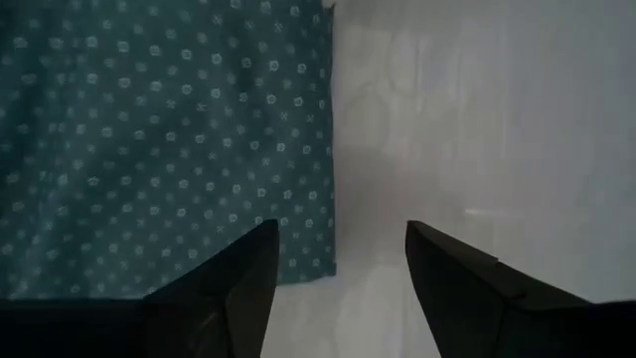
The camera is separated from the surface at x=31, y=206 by 0.159 m.
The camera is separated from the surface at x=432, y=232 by 0.096 m.
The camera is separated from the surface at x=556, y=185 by 0.153 m.
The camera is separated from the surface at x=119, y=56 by 0.147 m.
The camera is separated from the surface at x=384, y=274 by 0.160 m.
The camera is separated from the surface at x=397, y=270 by 0.159 m.
